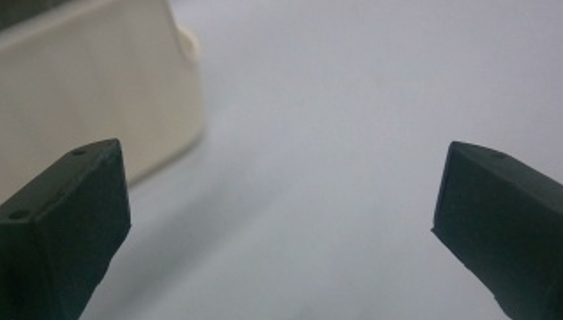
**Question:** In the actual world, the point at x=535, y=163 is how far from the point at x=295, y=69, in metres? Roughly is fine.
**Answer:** They're about 0.15 m apart.

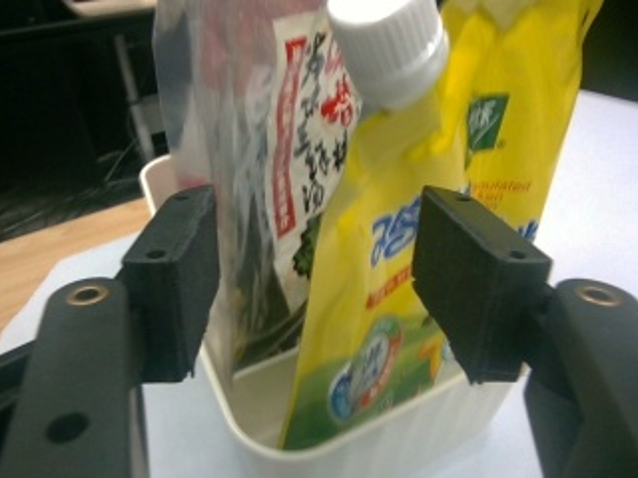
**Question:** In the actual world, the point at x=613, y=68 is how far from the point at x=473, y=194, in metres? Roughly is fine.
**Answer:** They're about 0.69 m apart.

